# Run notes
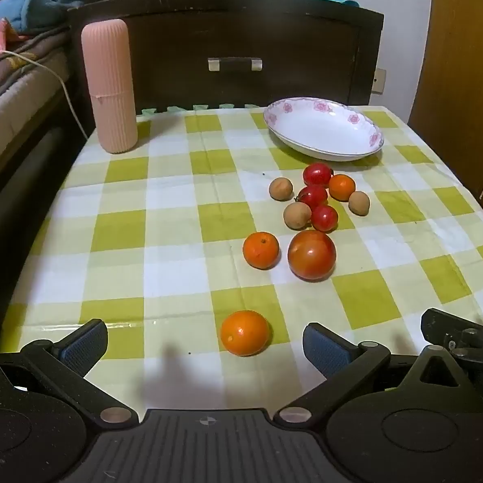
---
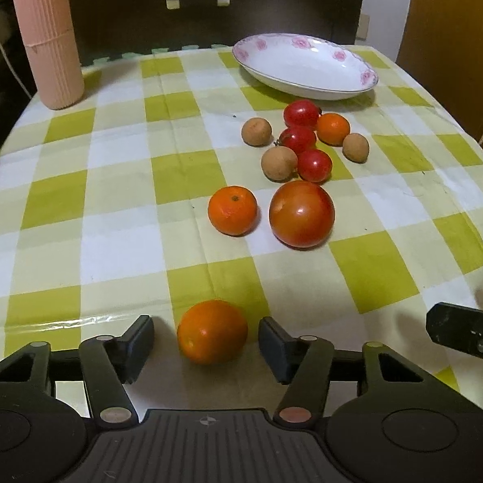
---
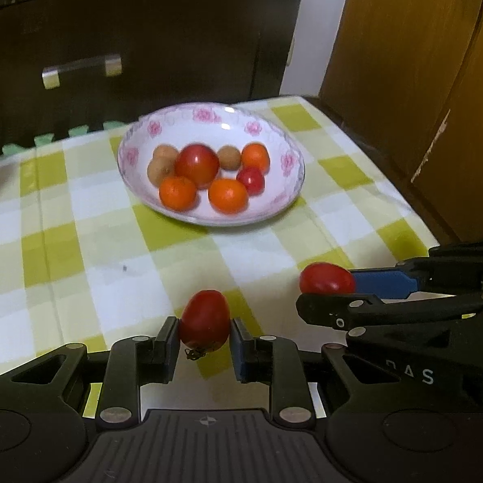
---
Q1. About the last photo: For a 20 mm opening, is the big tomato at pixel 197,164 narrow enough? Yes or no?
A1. No.

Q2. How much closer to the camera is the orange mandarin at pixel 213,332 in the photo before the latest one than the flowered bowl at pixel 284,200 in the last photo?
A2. 122 mm.

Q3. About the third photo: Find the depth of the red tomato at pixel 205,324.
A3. 146 mm.

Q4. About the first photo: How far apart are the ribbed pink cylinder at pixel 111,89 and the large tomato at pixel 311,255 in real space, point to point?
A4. 307 mm.

